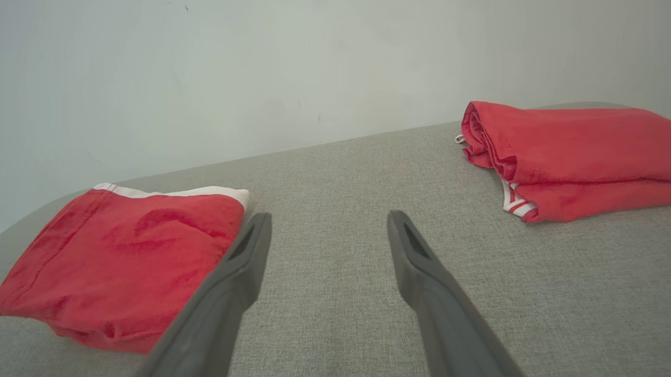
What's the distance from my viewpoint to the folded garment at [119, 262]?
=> 0.217 m
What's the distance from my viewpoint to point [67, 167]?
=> 0.742 m
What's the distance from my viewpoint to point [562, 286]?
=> 0.170 m
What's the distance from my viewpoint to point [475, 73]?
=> 0.550 m
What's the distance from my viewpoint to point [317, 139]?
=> 0.641 m
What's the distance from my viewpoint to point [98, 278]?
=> 0.202 m
